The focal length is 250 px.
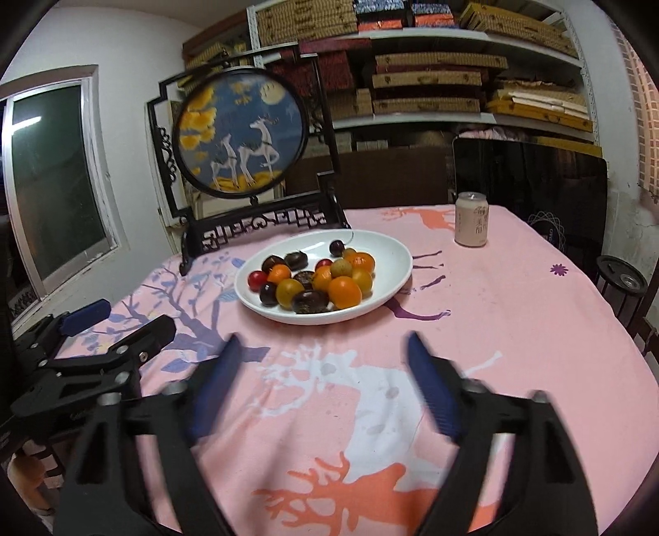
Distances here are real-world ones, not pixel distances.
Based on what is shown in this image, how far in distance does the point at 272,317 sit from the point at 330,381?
96 mm

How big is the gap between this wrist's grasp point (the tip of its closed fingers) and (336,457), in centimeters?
10.4

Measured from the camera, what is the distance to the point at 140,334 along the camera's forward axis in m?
0.11

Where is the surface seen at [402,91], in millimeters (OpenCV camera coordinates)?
(365, -850, 954)

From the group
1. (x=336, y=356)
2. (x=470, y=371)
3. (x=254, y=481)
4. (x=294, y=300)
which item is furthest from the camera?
(x=294, y=300)

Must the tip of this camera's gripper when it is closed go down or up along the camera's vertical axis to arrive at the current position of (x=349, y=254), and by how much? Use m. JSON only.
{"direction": "up", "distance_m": 0.057}

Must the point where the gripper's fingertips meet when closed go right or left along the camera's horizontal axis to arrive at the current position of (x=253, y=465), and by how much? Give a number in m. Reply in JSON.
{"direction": "left", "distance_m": 0.057}

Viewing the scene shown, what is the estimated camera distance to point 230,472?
138 mm

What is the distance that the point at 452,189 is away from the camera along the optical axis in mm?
1061

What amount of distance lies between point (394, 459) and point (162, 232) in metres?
1.56

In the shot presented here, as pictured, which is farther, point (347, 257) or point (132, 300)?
point (132, 300)

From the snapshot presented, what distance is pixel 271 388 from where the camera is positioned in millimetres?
217

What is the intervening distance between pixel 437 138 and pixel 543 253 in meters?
0.96

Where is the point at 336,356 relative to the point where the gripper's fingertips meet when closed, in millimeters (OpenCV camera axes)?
(9, 51, 115)

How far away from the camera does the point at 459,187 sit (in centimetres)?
97.6

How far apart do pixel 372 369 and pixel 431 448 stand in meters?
0.10

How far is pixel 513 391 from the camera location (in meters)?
0.15

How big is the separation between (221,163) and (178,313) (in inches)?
12.86

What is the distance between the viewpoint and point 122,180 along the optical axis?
0.97 m

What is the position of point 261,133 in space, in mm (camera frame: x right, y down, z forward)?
(-139, -292, 477)

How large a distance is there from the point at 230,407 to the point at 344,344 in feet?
0.43

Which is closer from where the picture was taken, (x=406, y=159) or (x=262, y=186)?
(x=262, y=186)

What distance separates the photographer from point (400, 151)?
1.05m

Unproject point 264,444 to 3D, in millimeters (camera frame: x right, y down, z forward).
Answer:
(-49, 141, 164)

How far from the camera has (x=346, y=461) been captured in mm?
145

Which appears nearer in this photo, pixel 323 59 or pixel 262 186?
pixel 262 186

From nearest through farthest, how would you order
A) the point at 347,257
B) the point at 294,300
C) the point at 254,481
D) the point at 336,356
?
1. the point at 254,481
2. the point at 336,356
3. the point at 294,300
4. the point at 347,257
